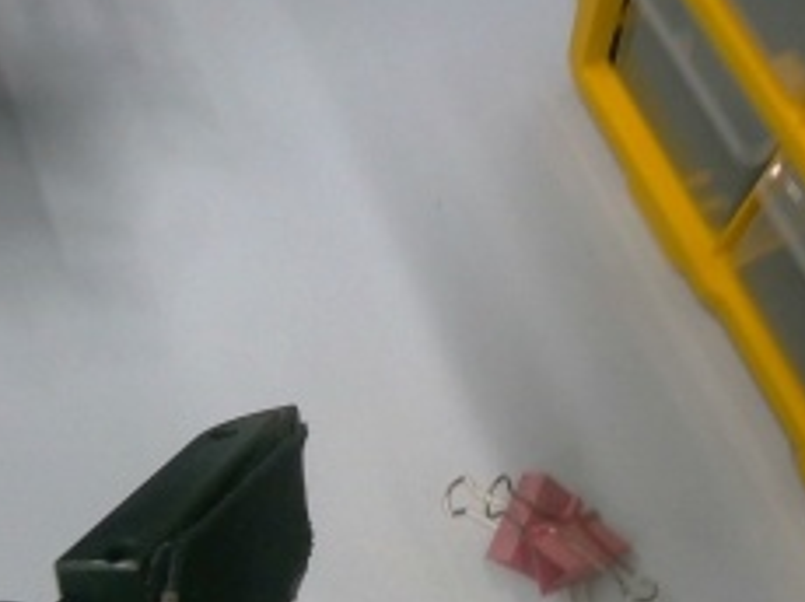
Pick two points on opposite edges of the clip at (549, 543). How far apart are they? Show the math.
Physical size ≈ 4.4 cm
Opposite edges: (519, 573), (589, 504)
Size in the image = √((589 - 519)² + (573 - 504)²) = 98 px
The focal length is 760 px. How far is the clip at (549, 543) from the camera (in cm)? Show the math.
Depth = focal length × physical size / size in the image = 760 × 4.4 / 98 = 34.1 cm
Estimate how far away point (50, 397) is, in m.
0.342
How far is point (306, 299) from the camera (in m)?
0.365
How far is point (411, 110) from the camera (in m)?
0.401
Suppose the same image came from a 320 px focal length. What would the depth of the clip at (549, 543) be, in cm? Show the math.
Depth = focal length × physical size / size in the image = 320 × 4.4 / 98 = 14.4 cm
